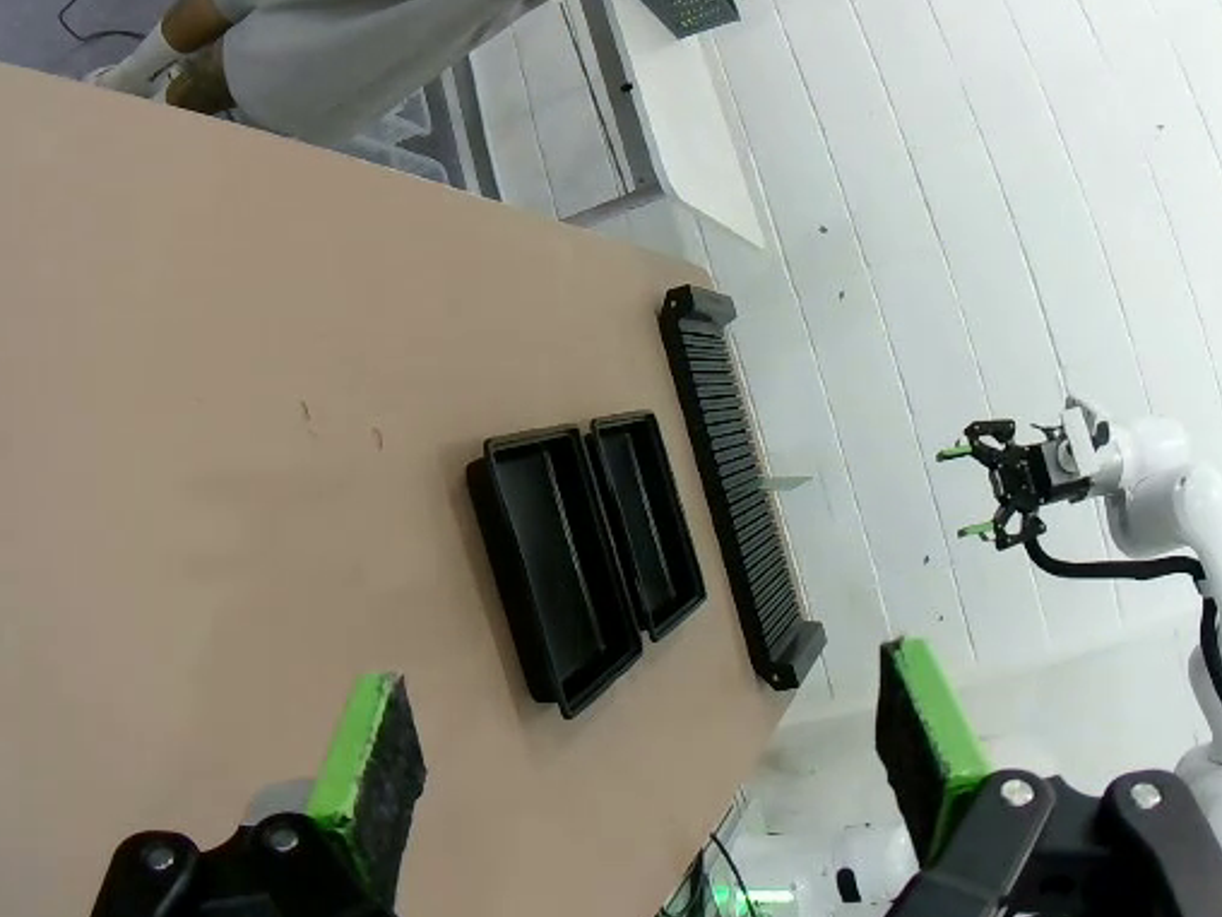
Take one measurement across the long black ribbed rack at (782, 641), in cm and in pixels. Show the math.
Real size ≈ 48.0 cm
Edge pixels: (689, 288), (798, 687)
Size in the image = √((798 - 689)² + (687 - 288)²) = 414 px
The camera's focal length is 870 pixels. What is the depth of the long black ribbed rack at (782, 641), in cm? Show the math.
Distance = focal length × real size / size in the image = 870 × 48.0 / 414 = 100.9 cm
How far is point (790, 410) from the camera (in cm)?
212.9
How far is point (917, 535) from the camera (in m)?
2.023
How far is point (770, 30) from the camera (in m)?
2.104
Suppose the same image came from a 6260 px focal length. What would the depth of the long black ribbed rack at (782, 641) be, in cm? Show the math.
Distance = focal length × real size / size in the image = 6260 × 48.0 / 414 = 725.8 cm
